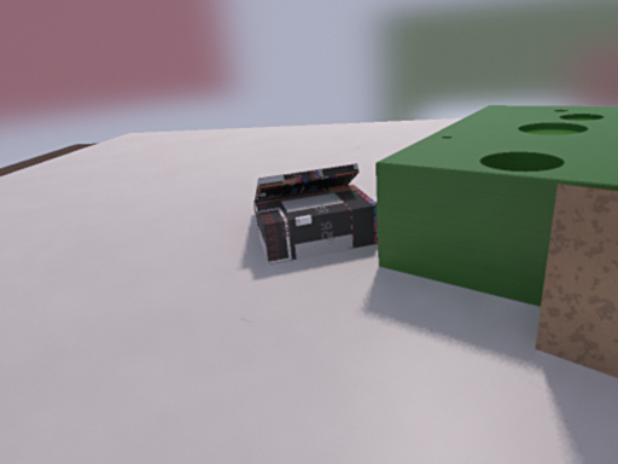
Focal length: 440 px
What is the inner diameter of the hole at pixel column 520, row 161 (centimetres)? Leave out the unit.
3.4
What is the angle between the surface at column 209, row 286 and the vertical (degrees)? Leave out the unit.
90
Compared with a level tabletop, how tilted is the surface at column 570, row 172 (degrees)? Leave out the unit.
1
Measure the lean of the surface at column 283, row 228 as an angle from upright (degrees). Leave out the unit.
1
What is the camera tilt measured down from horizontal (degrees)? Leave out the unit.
23
